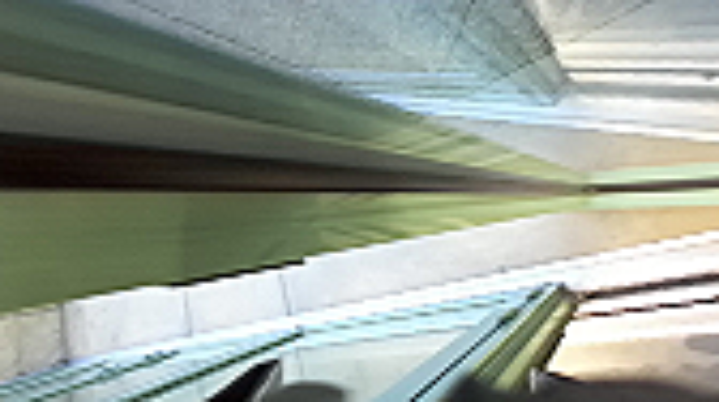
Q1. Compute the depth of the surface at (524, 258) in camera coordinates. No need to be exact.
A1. 105 cm

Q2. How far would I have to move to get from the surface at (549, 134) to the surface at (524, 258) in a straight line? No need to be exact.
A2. 34 cm

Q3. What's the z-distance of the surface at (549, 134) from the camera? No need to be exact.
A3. 104 cm

